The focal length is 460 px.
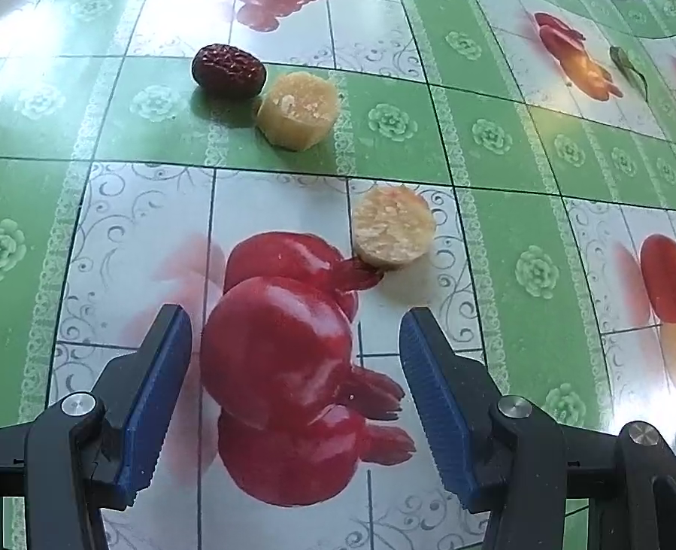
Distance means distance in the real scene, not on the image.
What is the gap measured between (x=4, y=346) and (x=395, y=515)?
0.422 ft

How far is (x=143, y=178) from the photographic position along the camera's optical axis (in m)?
0.15

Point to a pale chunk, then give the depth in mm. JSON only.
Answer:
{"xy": [297, 110], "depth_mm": 155}

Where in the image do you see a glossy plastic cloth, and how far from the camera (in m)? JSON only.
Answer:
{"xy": [450, 77], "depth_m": 0.214}

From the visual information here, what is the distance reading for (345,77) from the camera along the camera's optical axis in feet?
0.63

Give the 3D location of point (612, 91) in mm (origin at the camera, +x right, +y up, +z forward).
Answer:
(195, 118, 264)

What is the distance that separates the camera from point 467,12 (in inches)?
9.82

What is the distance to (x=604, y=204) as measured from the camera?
0.21m

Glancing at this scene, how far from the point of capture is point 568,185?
0.20 meters

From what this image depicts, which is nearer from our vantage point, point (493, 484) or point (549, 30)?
point (493, 484)

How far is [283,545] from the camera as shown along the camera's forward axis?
116 mm

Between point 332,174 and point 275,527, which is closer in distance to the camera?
point 275,527

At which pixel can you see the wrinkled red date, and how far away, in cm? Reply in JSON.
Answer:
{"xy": [228, 67], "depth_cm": 16.0}

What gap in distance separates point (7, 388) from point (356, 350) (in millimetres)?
109

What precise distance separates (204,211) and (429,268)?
82 mm

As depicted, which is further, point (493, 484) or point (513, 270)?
point (513, 270)

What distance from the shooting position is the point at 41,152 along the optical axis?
0.14 m

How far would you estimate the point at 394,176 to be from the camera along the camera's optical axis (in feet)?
0.58

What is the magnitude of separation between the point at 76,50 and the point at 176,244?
111 mm

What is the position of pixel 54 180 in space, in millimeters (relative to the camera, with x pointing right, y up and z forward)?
(-100, 31, 140)
